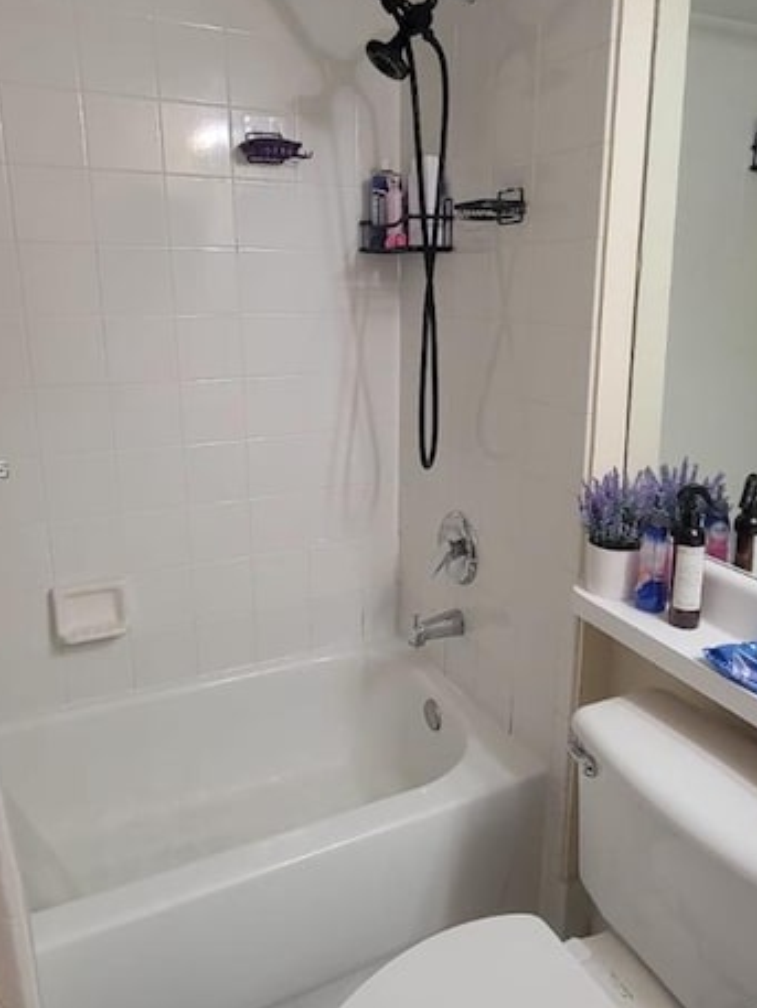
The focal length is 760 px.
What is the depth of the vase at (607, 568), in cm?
129.4
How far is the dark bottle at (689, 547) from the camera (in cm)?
118.2
